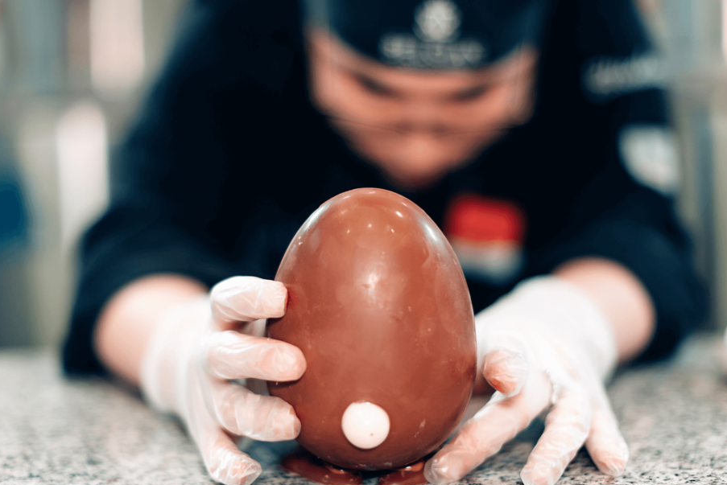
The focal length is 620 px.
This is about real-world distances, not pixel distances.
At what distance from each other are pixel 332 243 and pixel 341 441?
0.13 m

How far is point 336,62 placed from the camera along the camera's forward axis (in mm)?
828

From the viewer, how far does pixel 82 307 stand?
0.77 m

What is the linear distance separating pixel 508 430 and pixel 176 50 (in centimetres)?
77

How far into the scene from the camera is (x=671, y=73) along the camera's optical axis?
1.49 m

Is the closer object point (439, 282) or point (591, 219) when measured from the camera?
point (439, 282)

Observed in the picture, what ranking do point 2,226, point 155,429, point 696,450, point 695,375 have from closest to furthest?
point 696,450 < point 155,429 < point 695,375 < point 2,226

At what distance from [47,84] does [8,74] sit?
0.13 metres

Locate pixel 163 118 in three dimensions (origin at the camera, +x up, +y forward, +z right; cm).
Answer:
(18, 90, -29)

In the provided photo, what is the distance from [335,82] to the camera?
85 cm

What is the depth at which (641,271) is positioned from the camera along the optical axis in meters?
0.81

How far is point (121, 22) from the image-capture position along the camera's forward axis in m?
1.76

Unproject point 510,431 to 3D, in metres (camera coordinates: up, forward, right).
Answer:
(-0.14, 0.45, 0.11)

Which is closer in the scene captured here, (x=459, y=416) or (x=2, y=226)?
(x=459, y=416)

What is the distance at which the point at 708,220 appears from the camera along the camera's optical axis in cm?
139

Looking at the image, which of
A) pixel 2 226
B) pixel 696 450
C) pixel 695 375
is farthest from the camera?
pixel 2 226

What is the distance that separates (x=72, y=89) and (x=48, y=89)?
64mm

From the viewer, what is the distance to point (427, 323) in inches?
15.7

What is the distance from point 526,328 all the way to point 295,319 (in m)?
0.26

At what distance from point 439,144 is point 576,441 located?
52 centimetres

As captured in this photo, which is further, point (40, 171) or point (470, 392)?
point (40, 171)

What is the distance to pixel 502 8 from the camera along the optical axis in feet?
2.66

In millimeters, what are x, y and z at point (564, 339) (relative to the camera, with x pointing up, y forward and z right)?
(-94, 599, 193)
